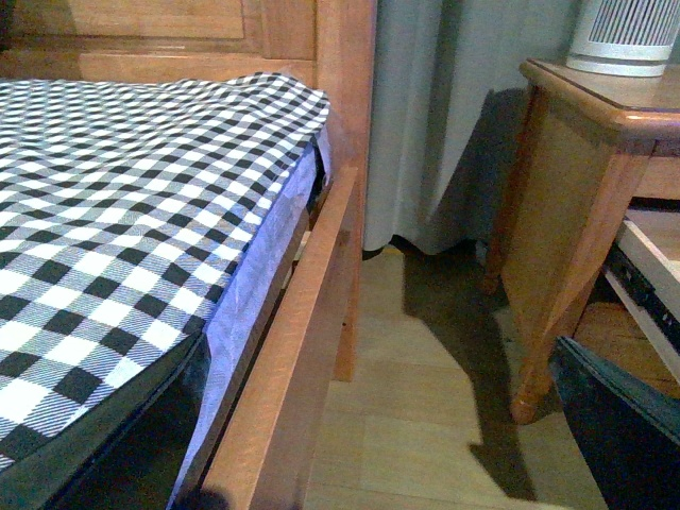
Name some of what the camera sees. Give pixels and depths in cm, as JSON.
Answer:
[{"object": "white ribbed cylinder", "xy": [627, 36], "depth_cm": 54.4}]

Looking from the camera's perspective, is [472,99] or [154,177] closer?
[154,177]

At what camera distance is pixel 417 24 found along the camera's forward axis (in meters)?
0.775

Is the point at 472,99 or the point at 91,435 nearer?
the point at 91,435

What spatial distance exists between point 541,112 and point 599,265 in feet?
1.017

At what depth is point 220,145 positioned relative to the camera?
0.275m

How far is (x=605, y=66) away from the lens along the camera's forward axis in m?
0.566

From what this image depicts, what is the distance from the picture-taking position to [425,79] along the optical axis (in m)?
0.837

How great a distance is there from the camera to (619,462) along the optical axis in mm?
80

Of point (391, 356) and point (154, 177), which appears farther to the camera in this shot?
point (391, 356)

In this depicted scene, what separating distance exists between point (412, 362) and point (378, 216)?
341 millimetres

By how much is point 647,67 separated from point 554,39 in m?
0.247

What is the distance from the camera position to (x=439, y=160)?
2.894 ft

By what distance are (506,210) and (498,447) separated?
41.5 centimetres

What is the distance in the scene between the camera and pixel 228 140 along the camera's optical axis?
283 mm

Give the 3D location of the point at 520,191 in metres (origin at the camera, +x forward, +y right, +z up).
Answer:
(0.741, 0.317, 0.122)

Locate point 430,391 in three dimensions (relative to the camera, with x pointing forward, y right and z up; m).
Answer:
(0.714, 0.154, -0.220)

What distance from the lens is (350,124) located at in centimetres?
46.4
